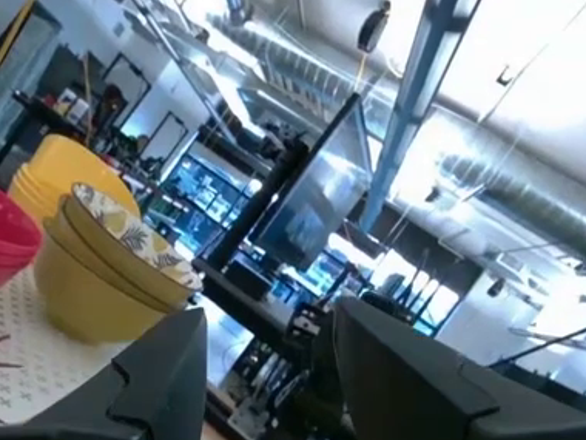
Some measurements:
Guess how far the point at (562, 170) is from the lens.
Approximately 12.2 ft.
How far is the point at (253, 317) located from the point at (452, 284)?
Approximately 12.0 ft.
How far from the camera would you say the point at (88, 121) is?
Approximately 13.4 ft.
